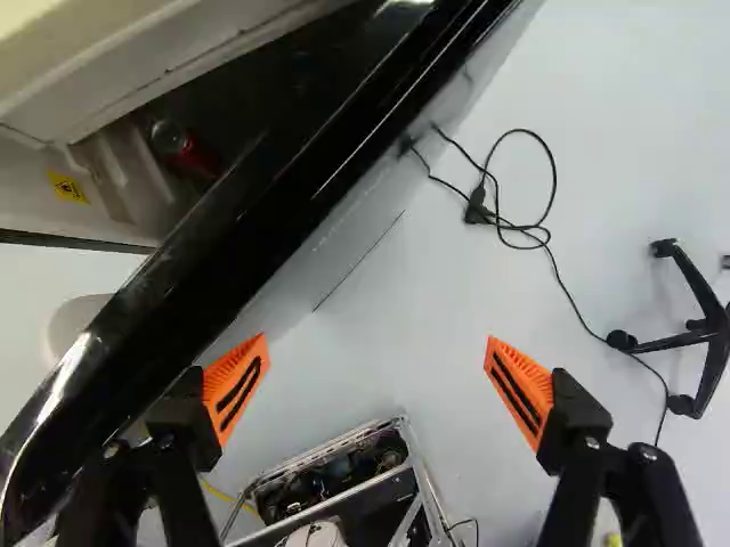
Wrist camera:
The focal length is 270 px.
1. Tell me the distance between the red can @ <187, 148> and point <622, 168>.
Approx. 1318 millimeters
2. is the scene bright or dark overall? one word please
bright
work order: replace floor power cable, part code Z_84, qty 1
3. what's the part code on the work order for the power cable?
the part code is Z_84.
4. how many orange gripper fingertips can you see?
there are two orange fingertips.
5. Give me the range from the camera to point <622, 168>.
Approx. 965 millimeters
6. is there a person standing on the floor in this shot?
no, nobody's there
